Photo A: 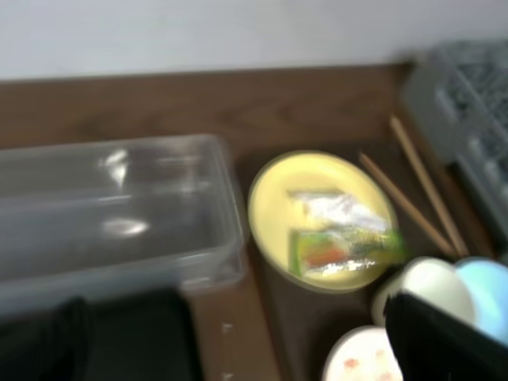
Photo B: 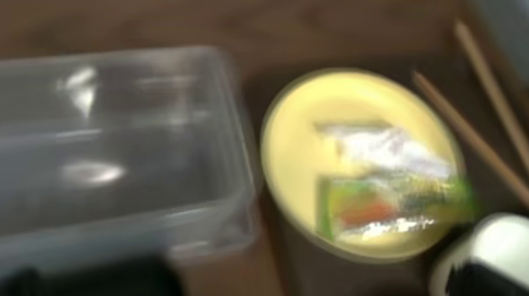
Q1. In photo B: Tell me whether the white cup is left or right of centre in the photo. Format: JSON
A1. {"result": "right"}

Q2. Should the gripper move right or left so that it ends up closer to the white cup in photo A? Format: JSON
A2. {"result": "right"}

